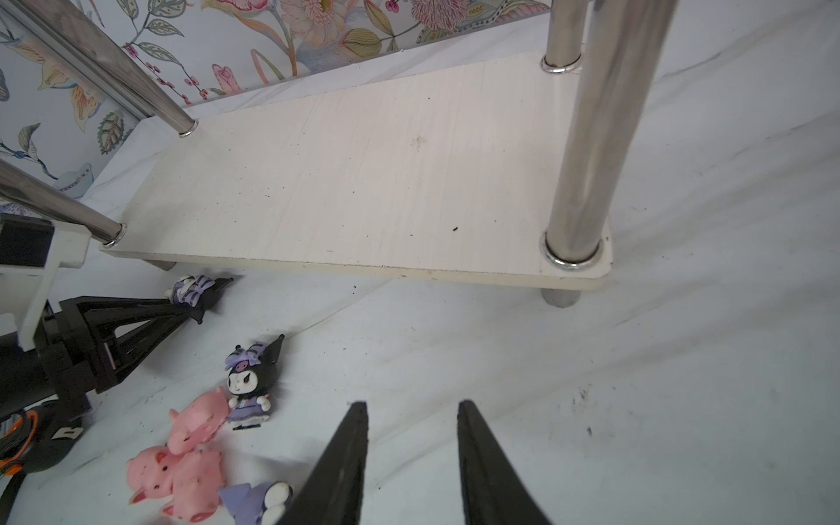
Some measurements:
Question: Please say whether the figurine at column 252, row 363 lies to the right of the robot's hand. Yes or no?
Answer: No.

Question: Still short of the figurine at column 252, row 363 after the jaws advance 0.06 m straight ahead? Yes or no?
Answer: Yes.

